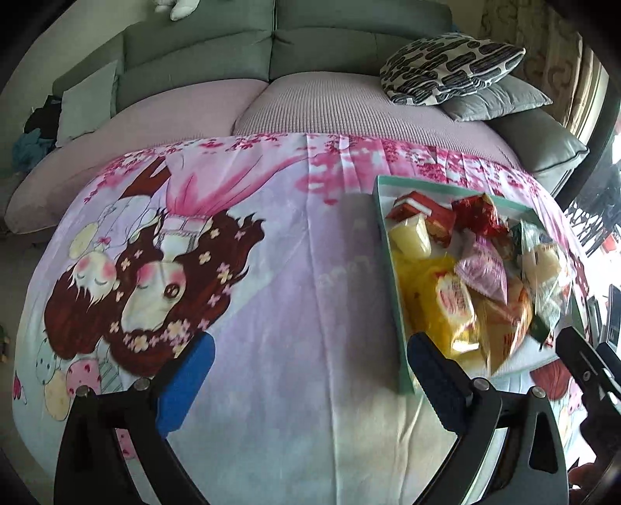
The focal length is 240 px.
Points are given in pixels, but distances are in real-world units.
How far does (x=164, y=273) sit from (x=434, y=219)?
286 mm

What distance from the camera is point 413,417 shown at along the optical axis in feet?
0.48

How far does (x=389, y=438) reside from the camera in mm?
139

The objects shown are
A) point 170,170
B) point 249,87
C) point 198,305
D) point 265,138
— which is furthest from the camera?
point 249,87

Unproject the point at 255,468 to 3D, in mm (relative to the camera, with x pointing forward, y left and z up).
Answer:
(127, 40, -149)

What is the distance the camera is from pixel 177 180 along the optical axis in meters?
0.28

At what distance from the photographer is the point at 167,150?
1.123 feet

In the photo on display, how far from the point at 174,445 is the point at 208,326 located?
113 millimetres

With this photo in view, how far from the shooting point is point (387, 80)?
1.528 ft

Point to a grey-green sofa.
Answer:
(202,46)

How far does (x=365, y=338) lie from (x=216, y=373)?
0.12 m

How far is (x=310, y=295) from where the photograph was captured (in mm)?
205

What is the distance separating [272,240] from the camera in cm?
23.6

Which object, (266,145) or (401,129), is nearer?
(266,145)

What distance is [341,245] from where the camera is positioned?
0.767 feet

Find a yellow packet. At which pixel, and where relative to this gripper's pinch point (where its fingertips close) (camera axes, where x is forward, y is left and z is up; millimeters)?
[427, 280], offset (38, -91, 25)

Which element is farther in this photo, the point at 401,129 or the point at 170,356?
the point at 401,129

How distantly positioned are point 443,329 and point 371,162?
256 mm

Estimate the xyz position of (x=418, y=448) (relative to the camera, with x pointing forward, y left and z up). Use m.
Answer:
(0.131, -0.085, -0.141)
